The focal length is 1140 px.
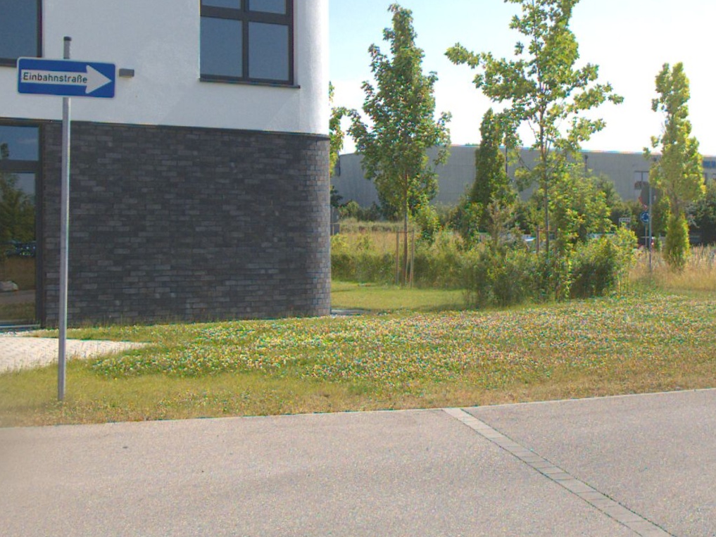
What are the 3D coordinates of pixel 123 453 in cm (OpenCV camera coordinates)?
(-157, 118, 766)

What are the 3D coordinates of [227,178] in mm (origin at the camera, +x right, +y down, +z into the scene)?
(-2036, -1342, 17802)

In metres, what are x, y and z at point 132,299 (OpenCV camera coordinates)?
(-3.36, 0.44, 17.04)

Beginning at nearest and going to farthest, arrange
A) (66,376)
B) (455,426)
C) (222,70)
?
1. (455,426)
2. (66,376)
3. (222,70)

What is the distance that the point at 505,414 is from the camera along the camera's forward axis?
9.18m

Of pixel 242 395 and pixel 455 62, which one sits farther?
pixel 455 62

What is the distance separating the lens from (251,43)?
18.5 meters

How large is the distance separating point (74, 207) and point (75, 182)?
1.12 feet

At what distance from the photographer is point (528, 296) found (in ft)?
64.4

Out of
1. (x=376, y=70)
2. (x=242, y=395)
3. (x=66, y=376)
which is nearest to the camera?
(x=242, y=395)

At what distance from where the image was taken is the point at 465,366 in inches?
449

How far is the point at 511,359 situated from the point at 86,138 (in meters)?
7.94

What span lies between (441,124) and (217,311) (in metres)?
11.6

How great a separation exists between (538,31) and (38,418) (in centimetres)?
1526

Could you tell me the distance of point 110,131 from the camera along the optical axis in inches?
663

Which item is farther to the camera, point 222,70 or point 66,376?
point 222,70

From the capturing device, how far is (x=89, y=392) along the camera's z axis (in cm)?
1027

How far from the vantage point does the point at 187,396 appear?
32.9 ft

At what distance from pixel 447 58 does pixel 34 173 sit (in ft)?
30.1

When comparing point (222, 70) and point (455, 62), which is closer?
point (222, 70)

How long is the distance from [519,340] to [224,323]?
5.20 metres

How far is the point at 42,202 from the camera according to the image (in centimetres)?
1652

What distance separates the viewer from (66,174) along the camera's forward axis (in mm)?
16506
